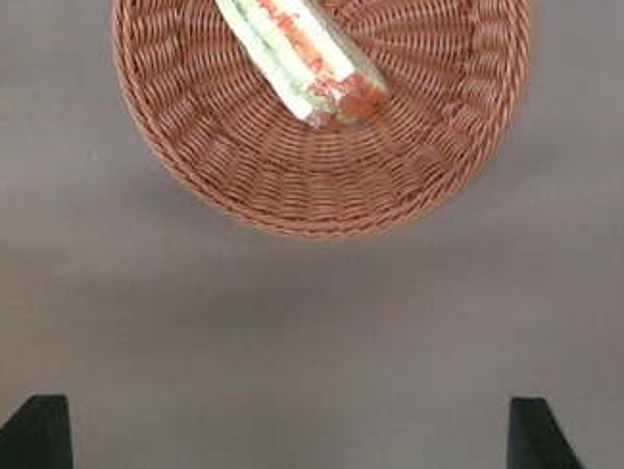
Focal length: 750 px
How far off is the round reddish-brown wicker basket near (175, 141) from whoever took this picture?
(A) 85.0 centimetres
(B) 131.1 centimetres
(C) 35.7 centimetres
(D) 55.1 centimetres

(D) 55.1 centimetres

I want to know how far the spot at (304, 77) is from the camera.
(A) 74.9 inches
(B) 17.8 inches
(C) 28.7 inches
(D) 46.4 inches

(B) 17.8 inches

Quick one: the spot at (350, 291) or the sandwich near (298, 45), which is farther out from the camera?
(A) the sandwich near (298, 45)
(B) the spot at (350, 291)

(B) the spot at (350, 291)

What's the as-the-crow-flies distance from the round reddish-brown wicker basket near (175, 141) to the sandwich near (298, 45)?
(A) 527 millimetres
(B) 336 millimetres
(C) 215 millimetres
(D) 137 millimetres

(D) 137 millimetres

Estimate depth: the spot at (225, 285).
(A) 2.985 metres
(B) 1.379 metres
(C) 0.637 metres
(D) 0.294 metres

(C) 0.637 metres

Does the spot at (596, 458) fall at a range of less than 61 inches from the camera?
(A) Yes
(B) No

(A) Yes

